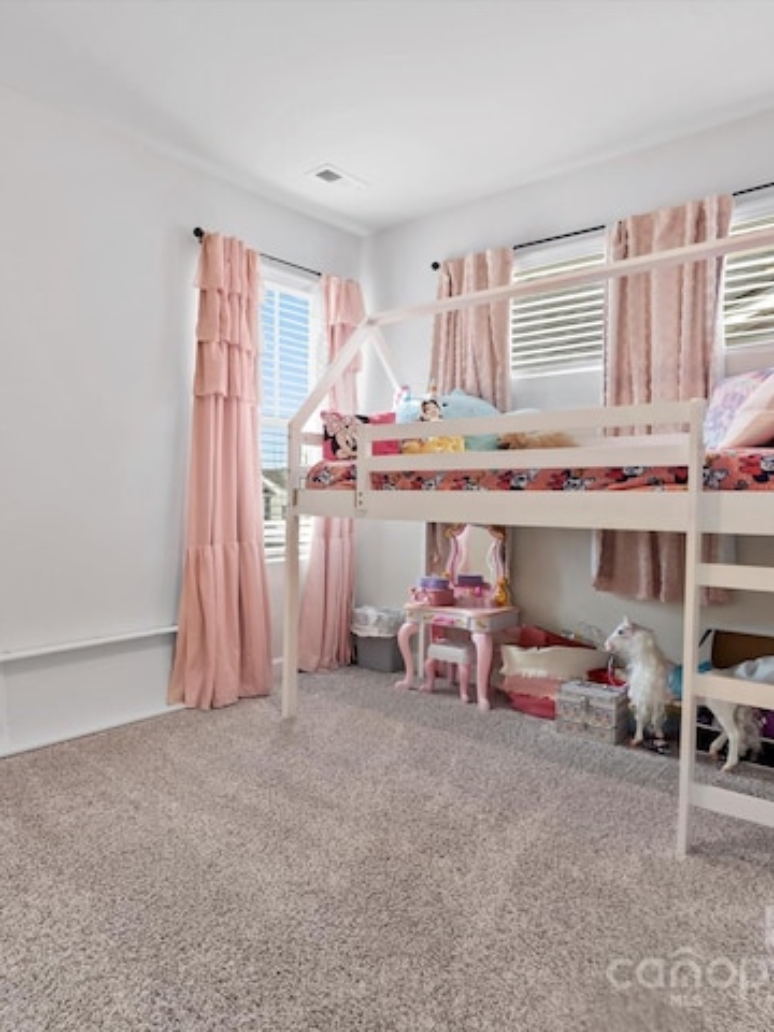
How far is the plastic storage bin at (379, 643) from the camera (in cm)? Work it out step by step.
Edge pixels: (376, 606), (376, 671)
Real size ~ 32.9 cm
Size in the image = 671 - 606 = 65 px
Focal length ~ 710 px
Distance = focal length * real size / size in the image = 710 * 32.9 / 65 = 359.4 cm
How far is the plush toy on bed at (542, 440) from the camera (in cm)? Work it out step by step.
Edge pixels: (499, 441), (574, 439)
Real size ~ 27.0 cm
Size in the image = sqrt((574 - 499)**2 + (441 - 439)**2) = 75 px
Distance = focal length * real size / size in the image = 710 * 27.0 / 75 = 255.6 cm
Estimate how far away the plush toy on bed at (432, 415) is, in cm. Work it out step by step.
Edge pixels: (400, 443), (465, 443)
Real size ~ 24.2 cm
Size in the image = 465 - 400 = 65 px
Distance = focal length * real size / size in the image = 710 * 24.2 / 65 = 264.3 cm
